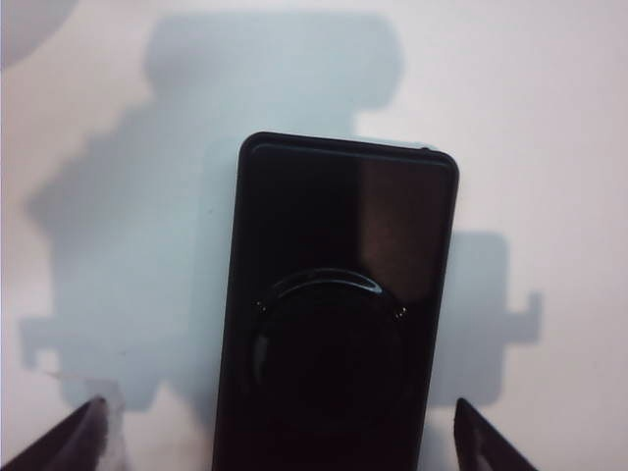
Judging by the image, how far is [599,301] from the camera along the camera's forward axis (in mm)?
168

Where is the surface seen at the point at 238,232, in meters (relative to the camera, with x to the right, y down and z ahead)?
(-0.026, -0.001, 0.145)

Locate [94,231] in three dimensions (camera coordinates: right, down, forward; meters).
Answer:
(-0.079, -0.001, 0.158)

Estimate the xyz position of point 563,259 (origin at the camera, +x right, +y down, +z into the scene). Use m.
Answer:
(0.090, 0.009, 0.165)

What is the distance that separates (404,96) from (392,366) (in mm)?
93

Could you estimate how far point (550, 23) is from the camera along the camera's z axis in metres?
0.15

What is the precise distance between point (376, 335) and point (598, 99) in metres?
0.11

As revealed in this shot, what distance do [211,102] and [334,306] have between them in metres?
0.08

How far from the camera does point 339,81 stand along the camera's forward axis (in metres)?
0.15

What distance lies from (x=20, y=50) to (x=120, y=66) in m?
0.03

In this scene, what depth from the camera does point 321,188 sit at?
14.3 centimetres

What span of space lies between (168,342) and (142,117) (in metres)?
0.08

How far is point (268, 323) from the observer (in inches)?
5.76

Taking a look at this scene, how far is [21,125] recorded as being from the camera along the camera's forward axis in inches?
6.03

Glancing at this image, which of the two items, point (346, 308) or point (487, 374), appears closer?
point (346, 308)

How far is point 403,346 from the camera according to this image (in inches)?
5.89

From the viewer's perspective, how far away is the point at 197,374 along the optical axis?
0.545 ft

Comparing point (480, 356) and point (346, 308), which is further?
point (480, 356)

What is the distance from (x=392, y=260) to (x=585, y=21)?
0.11 m

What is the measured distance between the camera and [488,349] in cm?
16.9
